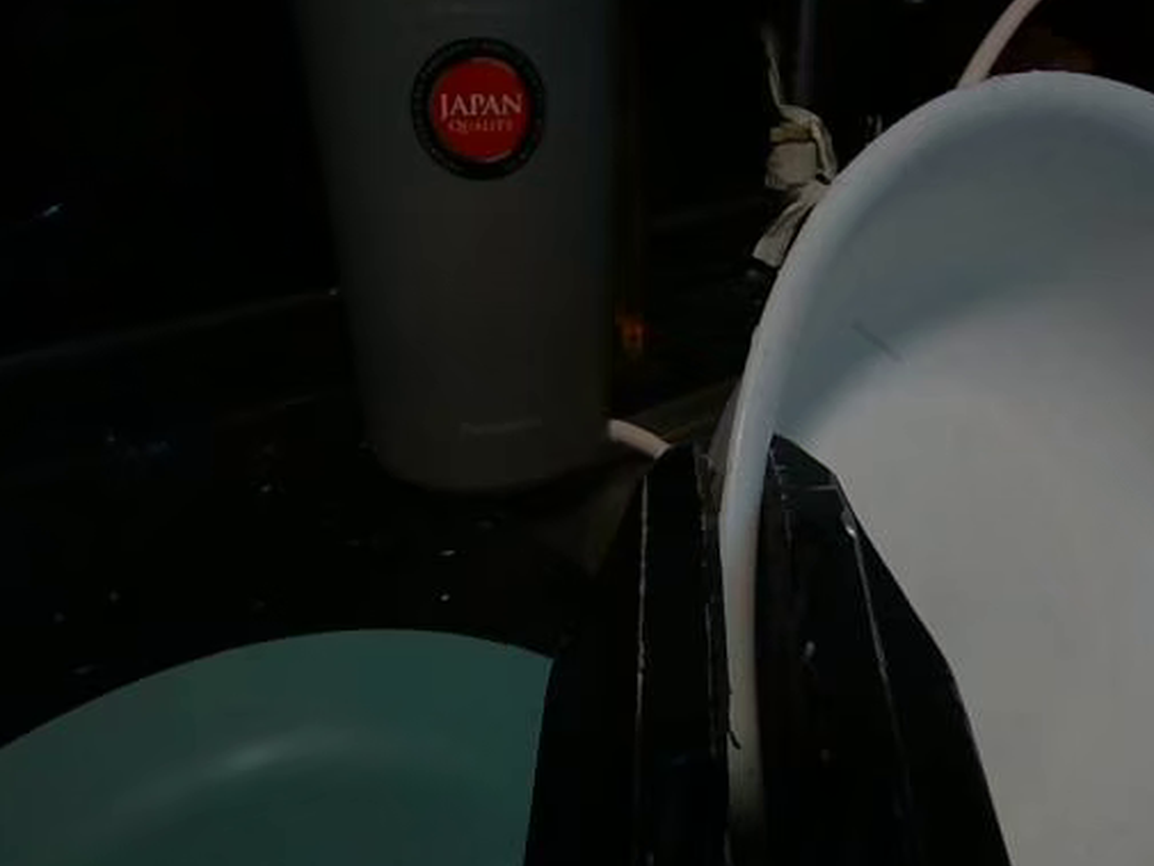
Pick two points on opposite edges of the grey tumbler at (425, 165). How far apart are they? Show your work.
True size ≈ 11.1 cm
Endpoints: (323, 165), (611, 165)
Apparent size = 611 - 323 = 288 px
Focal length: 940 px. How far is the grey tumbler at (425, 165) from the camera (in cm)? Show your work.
Distance from the camera = focal length * true size / apparent size = 940 * 11.1 / 288 = 36.2 cm
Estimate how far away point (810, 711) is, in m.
0.07
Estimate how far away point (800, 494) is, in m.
0.08
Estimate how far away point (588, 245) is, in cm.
39.0
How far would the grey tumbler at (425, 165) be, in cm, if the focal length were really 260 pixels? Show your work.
Distance from the camera = focal length * true size / apparent size = 260 * 11.1 / 288 = 10.0 cm
